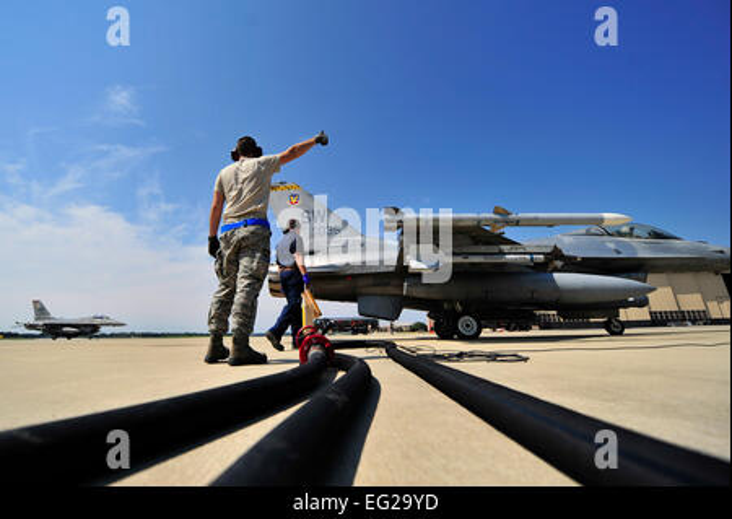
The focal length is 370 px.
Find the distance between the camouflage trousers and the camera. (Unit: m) 2.6
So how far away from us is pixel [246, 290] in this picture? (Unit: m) 2.6
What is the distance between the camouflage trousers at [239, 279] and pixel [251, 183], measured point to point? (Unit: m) 0.7
